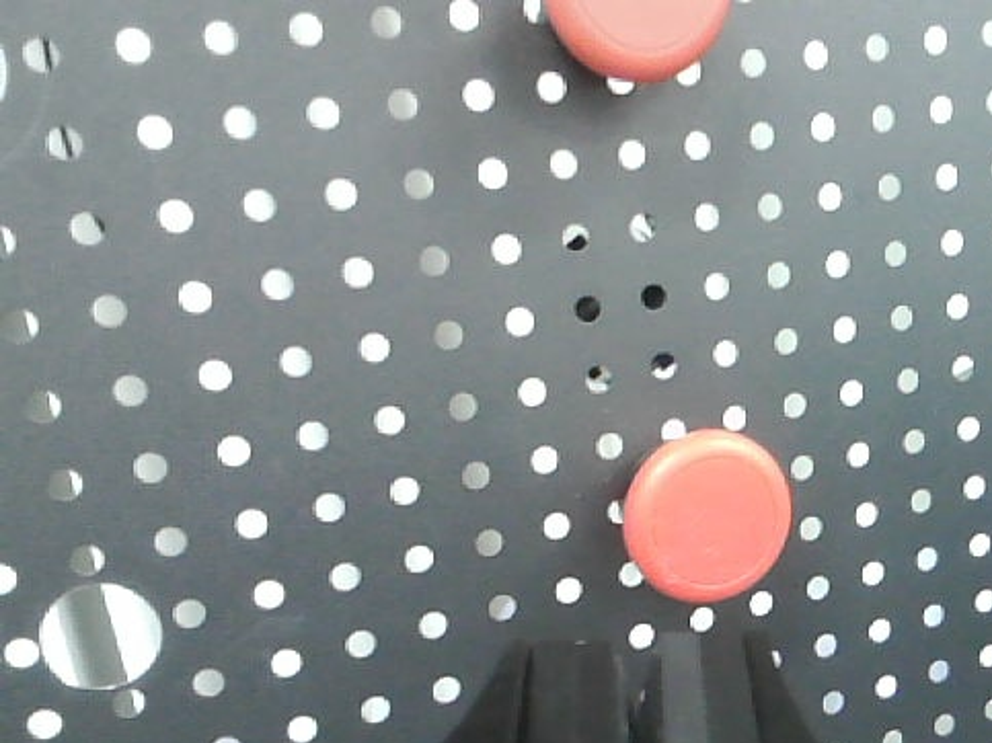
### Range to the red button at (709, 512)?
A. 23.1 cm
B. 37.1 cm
A

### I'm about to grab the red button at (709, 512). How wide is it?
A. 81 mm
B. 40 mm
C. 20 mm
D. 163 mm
B

